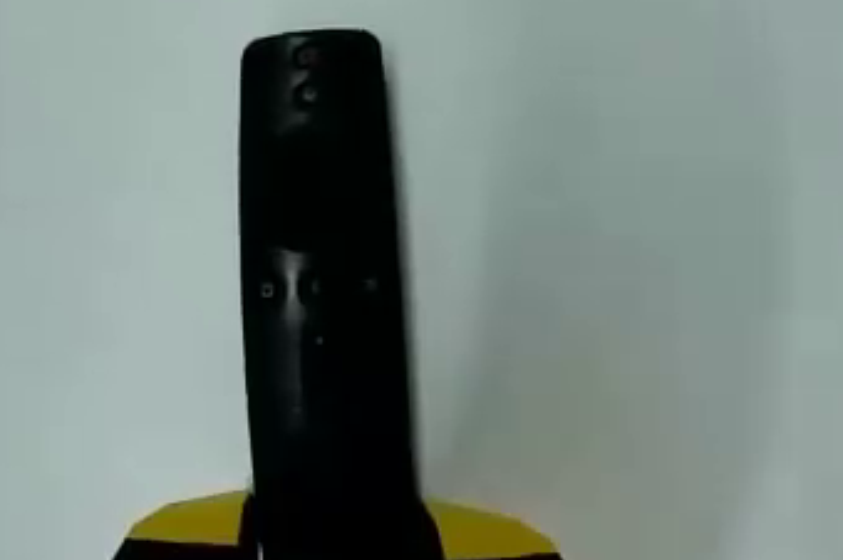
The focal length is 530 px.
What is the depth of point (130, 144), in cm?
14.4
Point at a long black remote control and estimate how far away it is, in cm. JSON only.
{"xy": [335, 504], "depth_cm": 10.3}
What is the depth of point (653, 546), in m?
0.116
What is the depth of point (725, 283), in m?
0.127
